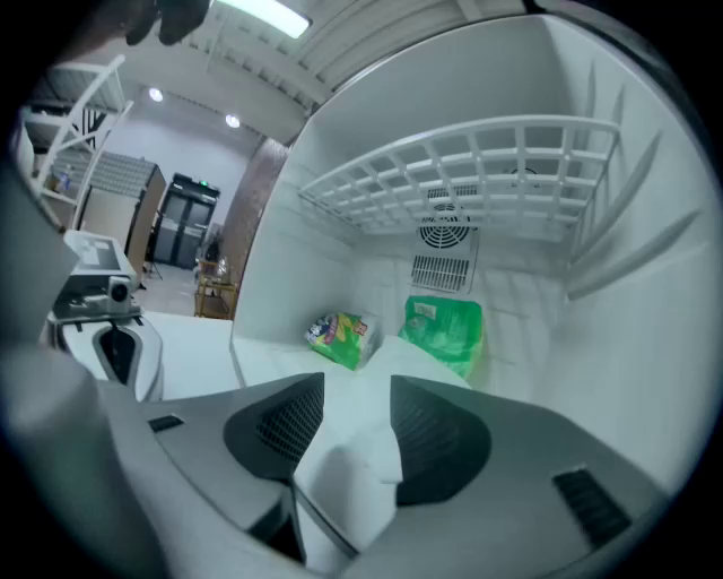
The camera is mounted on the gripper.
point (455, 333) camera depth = 6.9 inches
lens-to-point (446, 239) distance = 9.4 inches
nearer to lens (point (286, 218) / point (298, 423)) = point (298, 423)
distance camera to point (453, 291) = 9.0 inches
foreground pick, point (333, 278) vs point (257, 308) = point (257, 308)
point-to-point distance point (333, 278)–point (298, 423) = 10.4 inches
